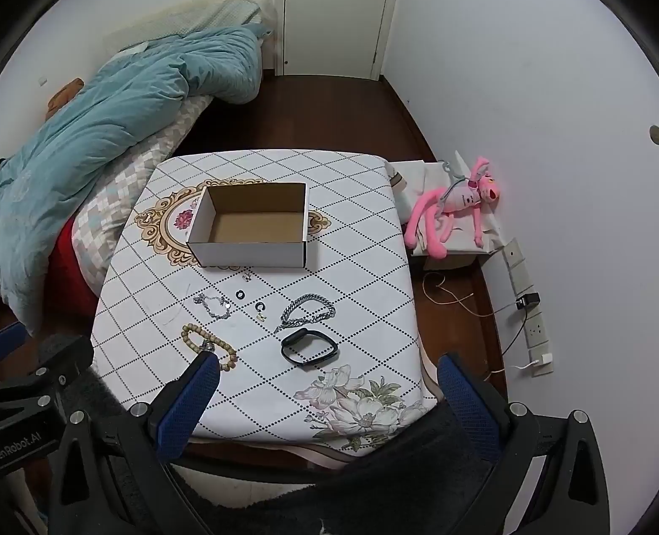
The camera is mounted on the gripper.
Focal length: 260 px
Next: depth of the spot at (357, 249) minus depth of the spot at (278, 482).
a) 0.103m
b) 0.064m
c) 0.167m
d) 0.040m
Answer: c
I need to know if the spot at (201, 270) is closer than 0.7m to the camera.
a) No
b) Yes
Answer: b
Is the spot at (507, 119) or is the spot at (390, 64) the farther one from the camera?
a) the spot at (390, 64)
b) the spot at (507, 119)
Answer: a
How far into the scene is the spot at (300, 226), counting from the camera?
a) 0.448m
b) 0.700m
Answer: a
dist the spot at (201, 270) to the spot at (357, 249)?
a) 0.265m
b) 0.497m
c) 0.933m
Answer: a
